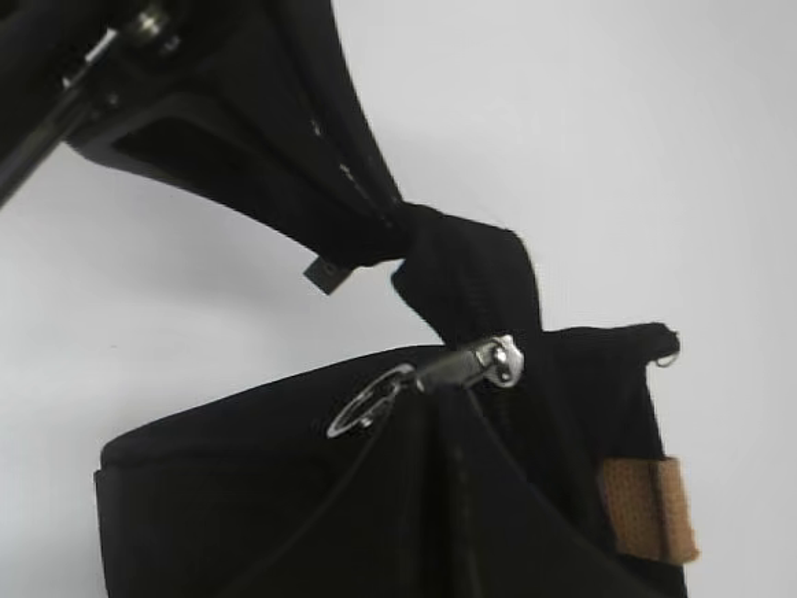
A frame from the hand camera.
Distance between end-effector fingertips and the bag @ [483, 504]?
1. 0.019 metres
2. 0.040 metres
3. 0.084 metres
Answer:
2.
